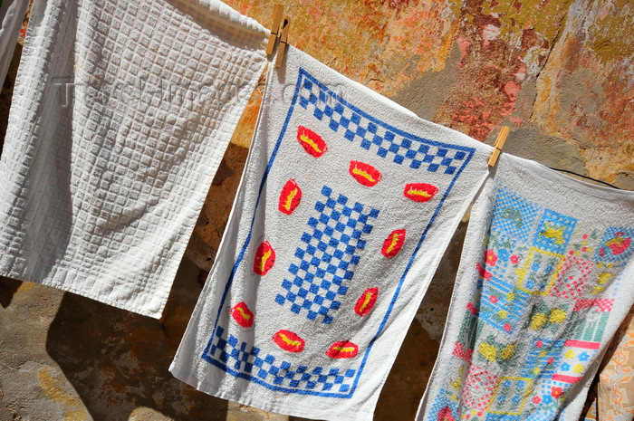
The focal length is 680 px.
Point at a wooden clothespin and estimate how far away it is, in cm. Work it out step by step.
Position in the image: (274, 28)
Opposite edges: (269, 54), (280, 4)
Size in the image = sqrt((280 - 269)^2 + (54 - 4)^2) = 51 px
Physical size ≈ 7.0 cm
Depth = focal length * physical size / size in the image = 680 * 7.0 / 51 = 93.3 cm
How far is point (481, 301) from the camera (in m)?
1.072
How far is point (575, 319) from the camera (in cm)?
110.7
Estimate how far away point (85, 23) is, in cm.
92.4
